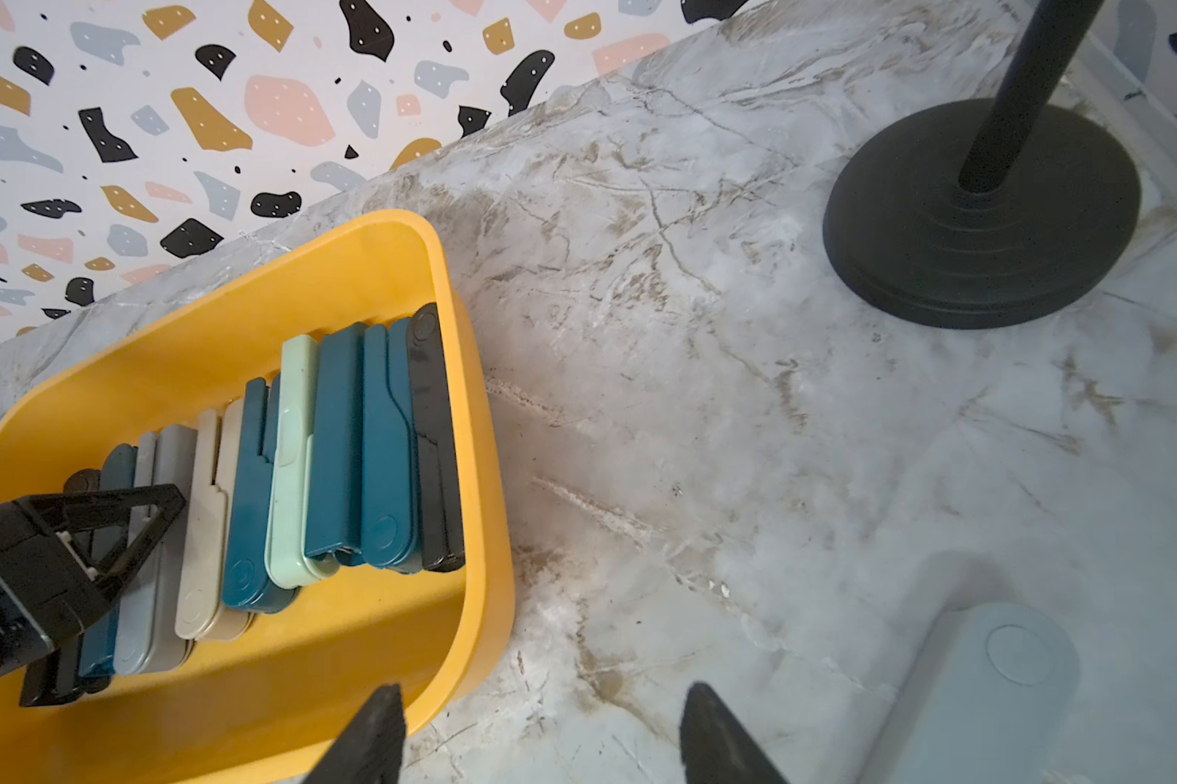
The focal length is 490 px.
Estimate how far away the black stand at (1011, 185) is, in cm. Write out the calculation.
True span ≈ 10.5 cm
Edge pixels: (945, 105), (1094, 284)
Span in pixels = √((1094 - 945)² + (284 - 105)²) = 233 px
Distance from the camera = focal length · true span / span in pixels = 490 · 10.5 / 233 = 22.1 cm
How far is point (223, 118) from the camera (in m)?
0.38
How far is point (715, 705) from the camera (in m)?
0.09
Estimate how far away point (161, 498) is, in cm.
28.8
